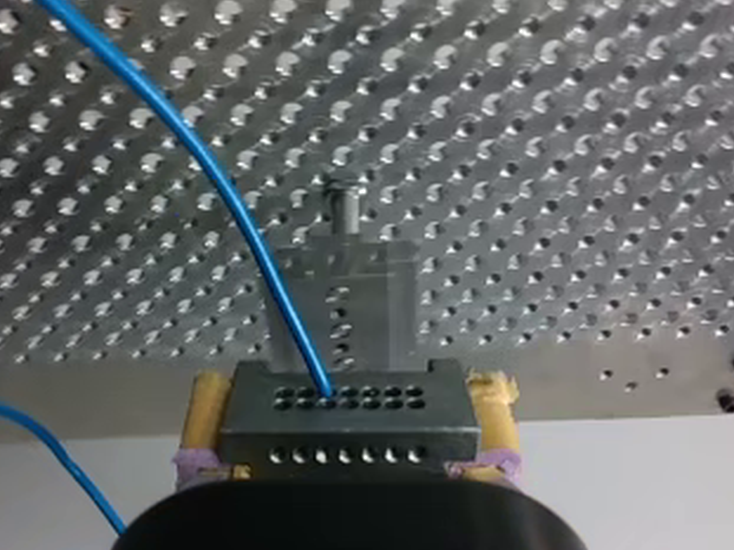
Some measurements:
**Question:** Give the depth of point [645, 395] relative to the camera. Roughly is fine.
**Answer:** 40 cm

**Question:** Give the depth of point [522, 303] relative to the camera. Roughly is fine.
**Answer:** 35 cm

**Question:** Give the depth of the grey holder at [348, 279] relative to the camera. Roughly is fine.
**Answer:** 19 cm

